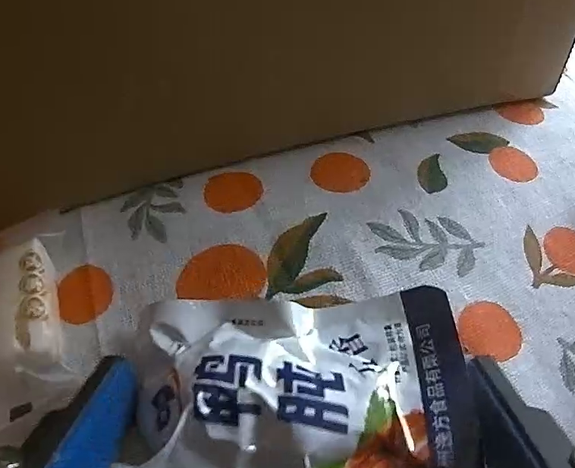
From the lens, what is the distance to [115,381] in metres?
0.095

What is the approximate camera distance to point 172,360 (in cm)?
10.1

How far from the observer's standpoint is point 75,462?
0.242ft

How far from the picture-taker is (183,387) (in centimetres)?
9.5

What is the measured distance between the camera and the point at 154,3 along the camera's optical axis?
0.106 meters

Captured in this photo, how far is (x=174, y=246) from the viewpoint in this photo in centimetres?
14.4

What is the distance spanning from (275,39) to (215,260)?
69 millimetres

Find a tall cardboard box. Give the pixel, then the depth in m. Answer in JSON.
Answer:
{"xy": [184, 23], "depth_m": 0.114}

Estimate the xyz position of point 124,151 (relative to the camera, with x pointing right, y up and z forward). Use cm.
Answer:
(-5.3, 2.6, 14.2)

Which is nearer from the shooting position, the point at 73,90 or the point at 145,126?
the point at 73,90

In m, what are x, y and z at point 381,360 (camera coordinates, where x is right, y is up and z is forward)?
(0.020, -0.027, 0.098)

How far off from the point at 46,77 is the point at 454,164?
0.141m

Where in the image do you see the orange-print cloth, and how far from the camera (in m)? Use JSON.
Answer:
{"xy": [457, 235], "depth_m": 0.146}

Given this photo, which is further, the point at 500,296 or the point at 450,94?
the point at 450,94

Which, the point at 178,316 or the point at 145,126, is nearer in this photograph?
the point at 178,316

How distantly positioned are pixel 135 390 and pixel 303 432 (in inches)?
1.71

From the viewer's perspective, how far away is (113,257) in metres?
0.142

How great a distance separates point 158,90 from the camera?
5.06 inches

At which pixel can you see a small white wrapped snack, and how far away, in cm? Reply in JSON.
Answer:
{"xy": [29, 311], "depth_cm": 11.5}

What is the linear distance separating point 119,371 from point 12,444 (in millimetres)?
47
